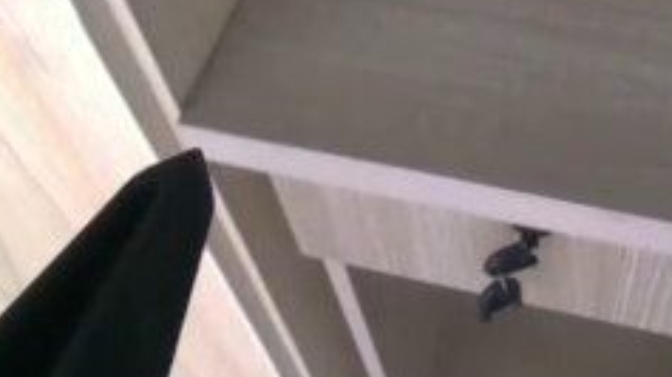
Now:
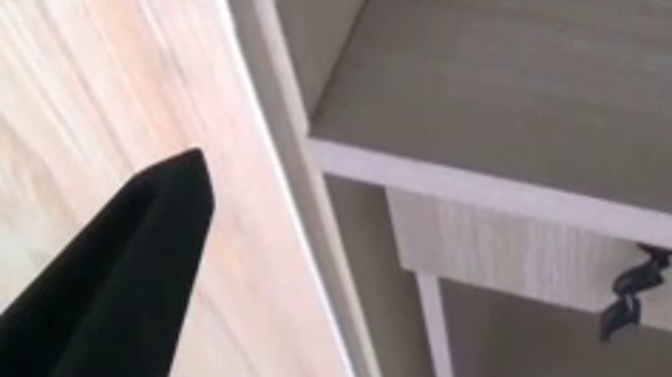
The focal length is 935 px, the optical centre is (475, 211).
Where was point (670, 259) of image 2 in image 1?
[541, 239]
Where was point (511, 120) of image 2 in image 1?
[383, 104]
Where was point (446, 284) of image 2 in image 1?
[354, 272]
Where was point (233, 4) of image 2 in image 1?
out of view
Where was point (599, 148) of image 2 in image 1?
[468, 130]
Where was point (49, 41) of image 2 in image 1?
out of view
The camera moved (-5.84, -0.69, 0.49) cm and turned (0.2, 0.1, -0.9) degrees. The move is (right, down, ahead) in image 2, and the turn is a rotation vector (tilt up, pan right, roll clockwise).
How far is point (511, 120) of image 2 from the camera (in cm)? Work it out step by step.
Match in image 1: (383, 104)
Lens distortion: small
Corrected for the turn = (383, 104) rotated by (-0.2, -0.1, 0.9) degrees = (383, 106)
Shift in x = 383 - 511 = -128 px
Pixels from centre = 383 - 475 = -92 px
Depth = (focal length * move right - pixels from centre * move ahead) / shift = (935 * (-5.84) - (-92) * 0.49) / (-128) = (-5460.4 - (-45.08)) / (-128) = -5415.32 / (-128) = 42.3 cm
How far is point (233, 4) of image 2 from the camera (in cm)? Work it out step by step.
Match in image 1: out of view, so can't triangulate
Depth by eye ≈ 33.0 cm
